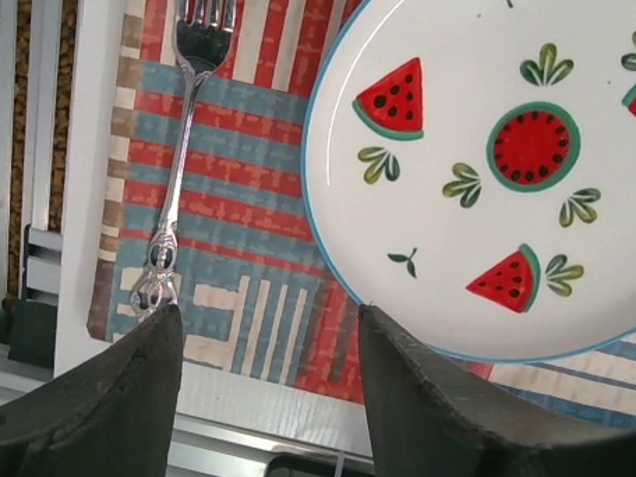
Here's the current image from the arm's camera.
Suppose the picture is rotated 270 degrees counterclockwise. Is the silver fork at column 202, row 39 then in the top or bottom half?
top

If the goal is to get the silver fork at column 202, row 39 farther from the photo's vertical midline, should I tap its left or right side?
right

